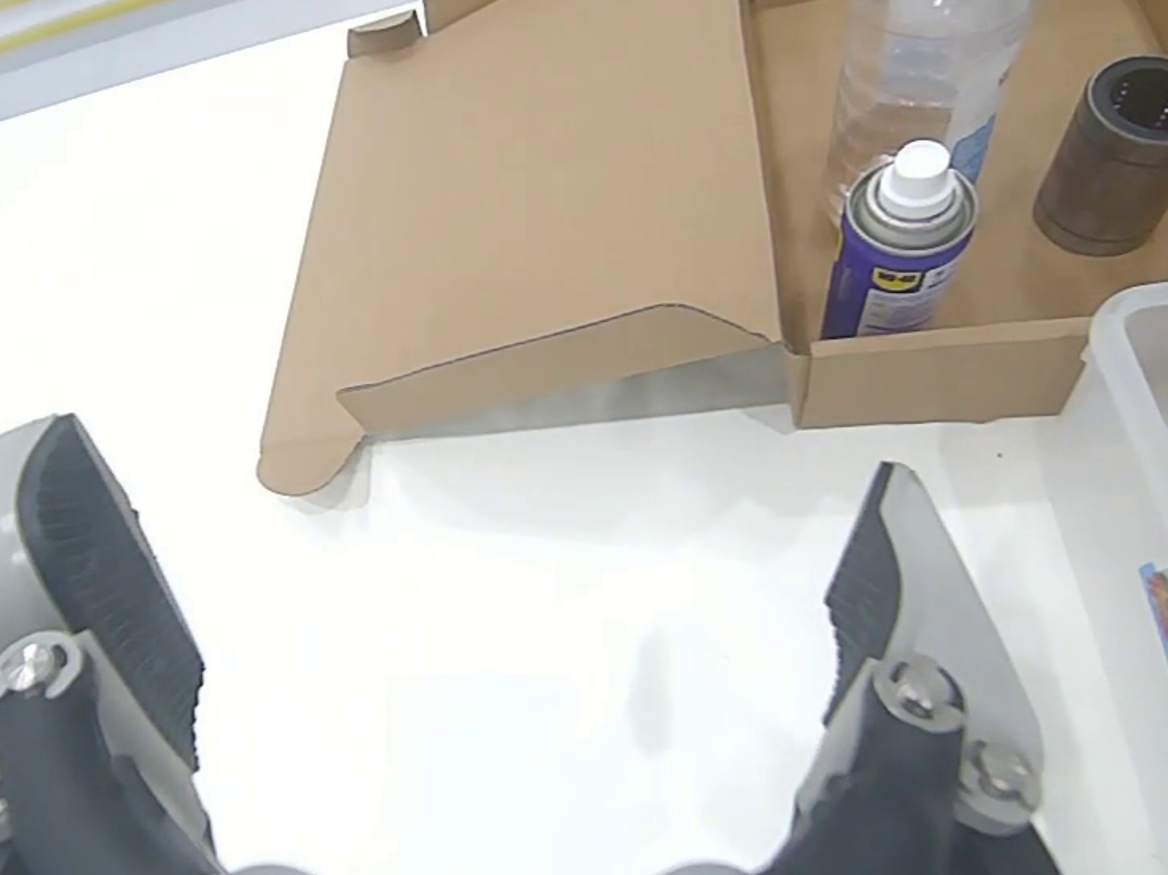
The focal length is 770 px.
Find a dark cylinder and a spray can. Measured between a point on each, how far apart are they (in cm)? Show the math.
Dark cylinder: pixel (1148, 115), depth ≈ 30.4 cm
Spray can: pixel (907, 220), depth ≈ 26.0 cm
Offset across the image ≈ 14.6 cm
Depth offset = 30.4 - 26.0 = 4.4 cm
Distance = sqrt(offset across the image^2 + depth offset^2) = sqrt(14.6^2 + 4.4^2) = 15.2 cm
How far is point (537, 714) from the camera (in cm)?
31.9
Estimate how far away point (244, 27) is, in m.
2.133
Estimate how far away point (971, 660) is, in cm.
9.1
